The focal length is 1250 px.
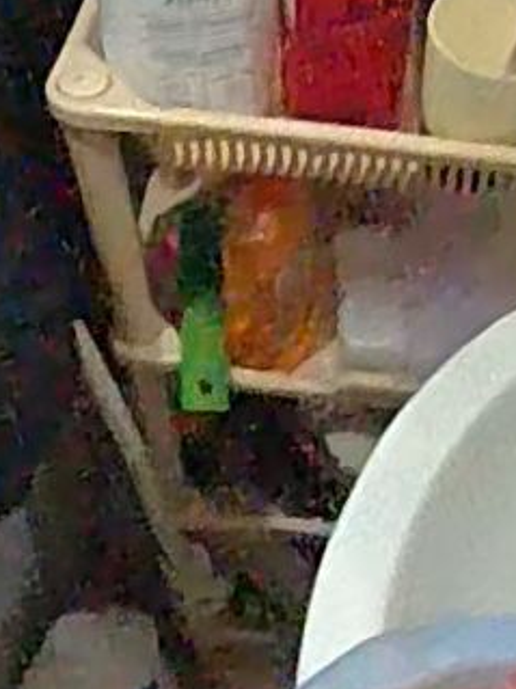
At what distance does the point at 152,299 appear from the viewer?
0.88 m

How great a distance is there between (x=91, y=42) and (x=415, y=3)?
0.616 ft

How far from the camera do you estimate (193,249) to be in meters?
0.86

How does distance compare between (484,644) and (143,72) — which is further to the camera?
(143,72)

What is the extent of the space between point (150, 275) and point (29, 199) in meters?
0.10

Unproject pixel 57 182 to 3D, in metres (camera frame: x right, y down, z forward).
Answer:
(-0.142, -0.115, 0.889)

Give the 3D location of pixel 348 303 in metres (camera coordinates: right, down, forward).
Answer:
(0.064, -0.029, 0.880)

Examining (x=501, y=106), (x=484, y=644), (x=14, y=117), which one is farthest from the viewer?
(x=14, y=117)

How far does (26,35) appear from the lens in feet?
2.84

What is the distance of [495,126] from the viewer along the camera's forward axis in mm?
703

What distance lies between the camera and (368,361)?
87.5cm

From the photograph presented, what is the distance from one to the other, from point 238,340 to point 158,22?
27.8 cm

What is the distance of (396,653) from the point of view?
0.44 metres

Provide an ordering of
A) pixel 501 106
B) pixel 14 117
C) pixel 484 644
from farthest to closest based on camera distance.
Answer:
pixel 14 117
pixel 501 106
pixel 484 644

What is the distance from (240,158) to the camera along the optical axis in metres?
0.74

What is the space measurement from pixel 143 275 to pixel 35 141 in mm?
121

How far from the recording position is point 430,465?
0.63 metres

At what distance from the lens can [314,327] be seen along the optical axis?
0.90m

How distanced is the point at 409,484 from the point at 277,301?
0.28 metres

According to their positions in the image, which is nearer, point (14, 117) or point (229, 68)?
point (229, 68)

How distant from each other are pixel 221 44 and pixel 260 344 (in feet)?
0.87

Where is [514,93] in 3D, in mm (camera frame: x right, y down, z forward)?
(144, -141, 692)
